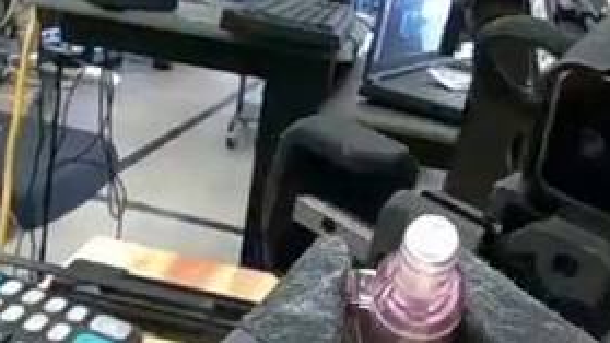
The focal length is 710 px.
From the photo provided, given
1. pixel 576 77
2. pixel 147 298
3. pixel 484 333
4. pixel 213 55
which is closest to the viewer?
pixel 484 333

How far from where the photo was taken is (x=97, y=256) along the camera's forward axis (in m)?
0.836

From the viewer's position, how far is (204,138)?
3.985 meters

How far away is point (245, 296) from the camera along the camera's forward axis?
0.810 metres

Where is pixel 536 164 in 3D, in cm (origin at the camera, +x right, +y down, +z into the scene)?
(6.5, -0.2, 19.8)

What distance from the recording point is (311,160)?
0.748ft

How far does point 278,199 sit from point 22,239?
1.150m

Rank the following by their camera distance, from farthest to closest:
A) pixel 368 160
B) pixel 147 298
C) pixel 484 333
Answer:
pixel 147 298
pixel 368 160
pixel 484 333

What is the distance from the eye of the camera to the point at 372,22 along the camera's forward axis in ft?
3.516

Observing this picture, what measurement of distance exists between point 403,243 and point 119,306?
65.1 centimetres

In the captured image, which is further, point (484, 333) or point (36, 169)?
point (36, 169)

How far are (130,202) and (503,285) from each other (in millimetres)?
2973

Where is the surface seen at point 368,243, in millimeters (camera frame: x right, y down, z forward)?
(19, 22, 217)

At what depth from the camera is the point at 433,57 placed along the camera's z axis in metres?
1.251

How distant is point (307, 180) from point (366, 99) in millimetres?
809

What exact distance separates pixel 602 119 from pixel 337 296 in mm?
125

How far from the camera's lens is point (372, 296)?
0.096 meters

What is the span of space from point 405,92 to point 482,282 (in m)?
0.937

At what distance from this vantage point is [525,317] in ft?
0.254

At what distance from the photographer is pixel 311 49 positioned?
3.075 ft

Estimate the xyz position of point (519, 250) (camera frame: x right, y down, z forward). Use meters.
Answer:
(0.060, 0.022, 0.197)

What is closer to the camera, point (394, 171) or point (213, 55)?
point (394, 171)

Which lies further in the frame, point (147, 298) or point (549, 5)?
point (147, 298)
